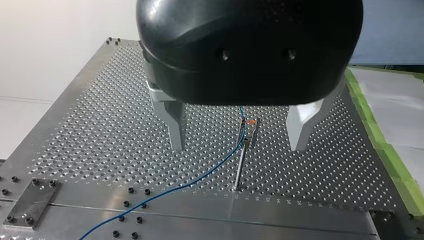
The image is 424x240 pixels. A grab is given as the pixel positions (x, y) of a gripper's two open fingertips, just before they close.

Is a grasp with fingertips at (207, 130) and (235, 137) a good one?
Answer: No

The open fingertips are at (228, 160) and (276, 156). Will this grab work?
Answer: No

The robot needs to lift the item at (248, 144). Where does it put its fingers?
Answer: [[233, 133], [262, 140]]

